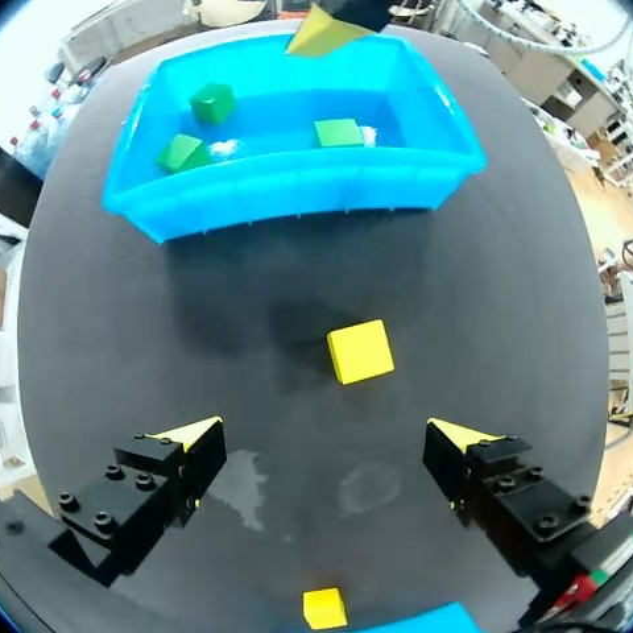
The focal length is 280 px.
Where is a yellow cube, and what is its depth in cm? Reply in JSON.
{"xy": [359, 348], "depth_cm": 15.2}
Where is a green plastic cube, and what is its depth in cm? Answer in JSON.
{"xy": [186, 152], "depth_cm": 15.5}
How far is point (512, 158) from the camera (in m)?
0.222
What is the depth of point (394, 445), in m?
0.177
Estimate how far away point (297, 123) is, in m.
0.197
